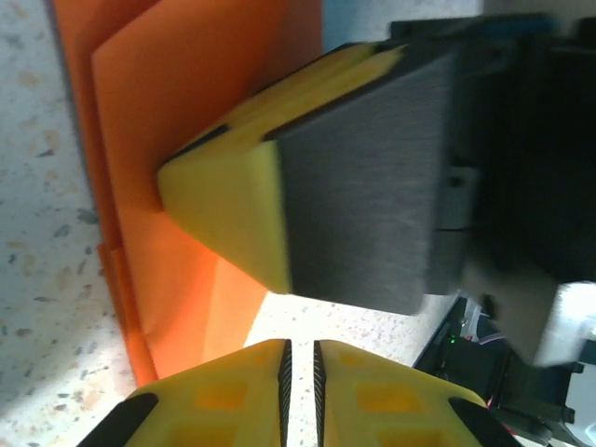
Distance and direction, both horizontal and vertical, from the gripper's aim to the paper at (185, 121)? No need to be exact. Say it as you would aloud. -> one inch to the left, then two inches up
